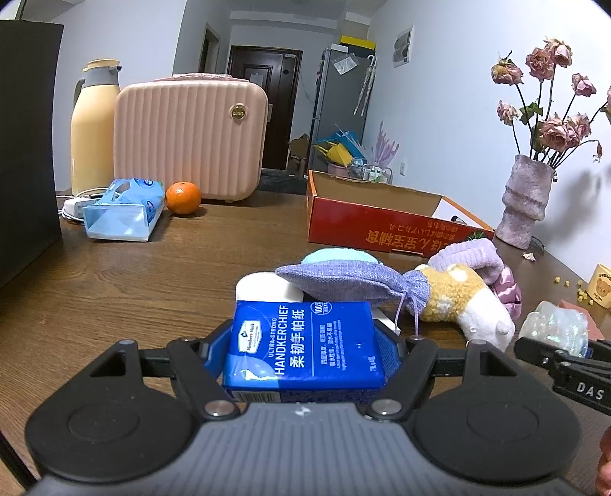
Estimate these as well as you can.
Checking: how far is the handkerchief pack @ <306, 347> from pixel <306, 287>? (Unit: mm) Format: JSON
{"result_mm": 113}
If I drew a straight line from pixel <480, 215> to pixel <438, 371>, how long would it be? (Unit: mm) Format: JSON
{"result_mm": 1203}
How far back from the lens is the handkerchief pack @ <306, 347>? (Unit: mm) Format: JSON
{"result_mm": 123}
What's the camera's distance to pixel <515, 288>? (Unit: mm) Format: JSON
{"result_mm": 266}
